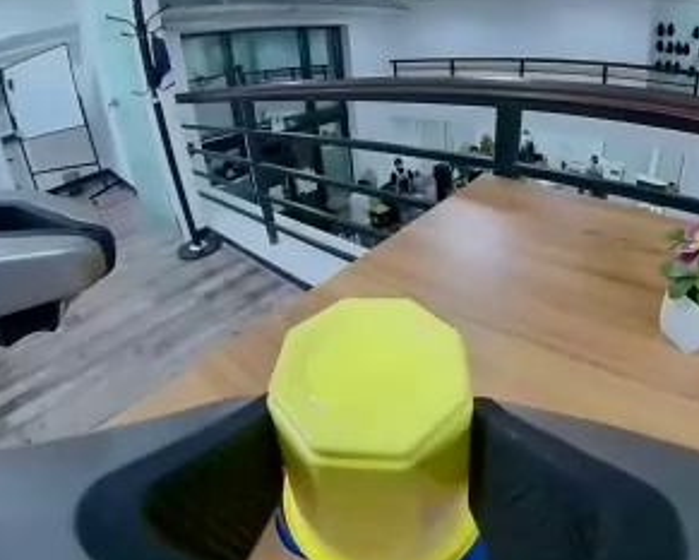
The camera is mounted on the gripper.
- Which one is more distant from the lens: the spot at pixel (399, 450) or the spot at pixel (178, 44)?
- The spot at pixel (178, 44).
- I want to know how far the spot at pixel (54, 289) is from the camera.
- 0.5 ft.
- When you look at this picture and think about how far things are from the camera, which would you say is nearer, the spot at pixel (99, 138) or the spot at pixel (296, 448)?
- The spot at pixel (296, 448).
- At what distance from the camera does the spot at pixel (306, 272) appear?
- 5.9 ft.
